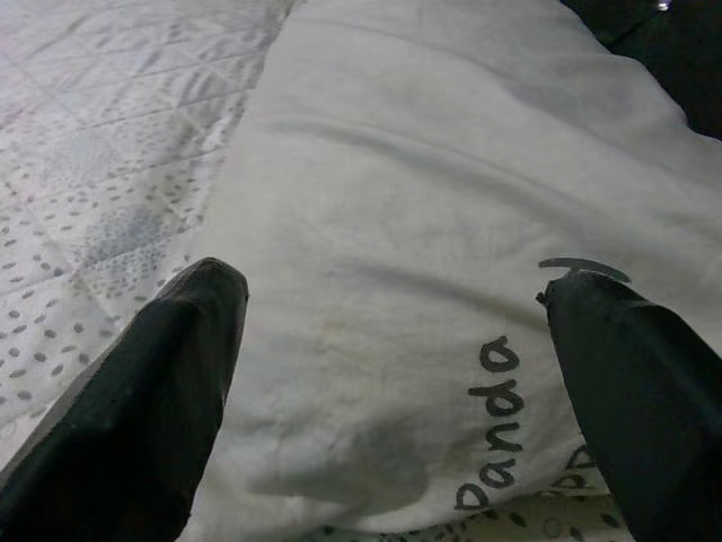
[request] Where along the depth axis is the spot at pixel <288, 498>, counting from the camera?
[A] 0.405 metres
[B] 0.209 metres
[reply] [B] 0.209 metres
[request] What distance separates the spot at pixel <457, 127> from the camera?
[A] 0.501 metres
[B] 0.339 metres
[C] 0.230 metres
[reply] [C] 0.230 metres
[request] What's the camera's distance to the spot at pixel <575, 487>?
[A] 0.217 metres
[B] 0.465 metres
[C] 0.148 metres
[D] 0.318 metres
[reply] [A] 0.217 metres
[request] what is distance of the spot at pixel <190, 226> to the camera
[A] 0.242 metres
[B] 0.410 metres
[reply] [B] 0.410 metres
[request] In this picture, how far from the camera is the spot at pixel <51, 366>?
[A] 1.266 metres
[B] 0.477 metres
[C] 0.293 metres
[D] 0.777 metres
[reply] [C] 0.293 metres
